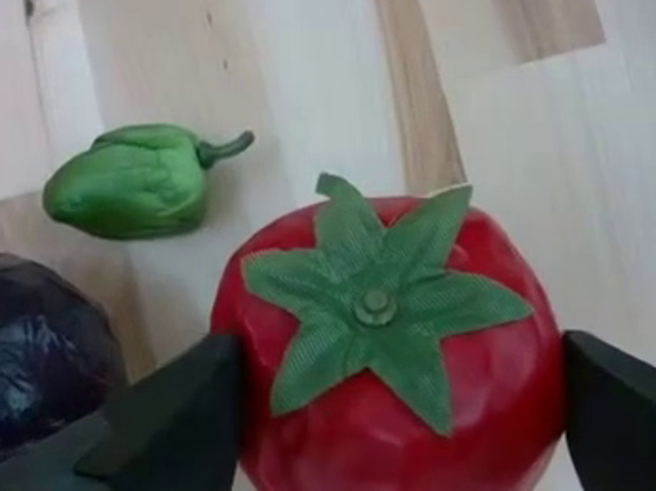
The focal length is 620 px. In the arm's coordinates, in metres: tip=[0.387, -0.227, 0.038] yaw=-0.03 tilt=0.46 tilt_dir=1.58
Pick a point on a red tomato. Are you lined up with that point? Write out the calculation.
Red tomato: at (373, 486)
Spot straight below the gripper: (401, 365)
Offset right in the picture ≈ -0.005 m
Offset up in the picture ≈ -0.017 m
Picture right, in the arm's axes = (cos(yaw), sin(yaw)) = (cos(-0.03), sin(-0.03)) = (1.000, -0.030)
Picture up, in the arm's axes = (-sin(yaw), cos(yaw)) = (0.030, 1.000)
Move = offset right · picture right + offset up · picture up = -0.005 · (1.000, -0.030) + (-0.017) · (0.030, 1.000) = (-0.006, -0.017) m
Goal = tip + move = (0.387, -0.227) + (-0.006, -0.017) = (0.381, -0.244) m
Distance to move = √((-0.006)² + (-0.017)²) = 0.018 m
Lined up (within 0.02 m)? 0.018 < 0.02, so yes
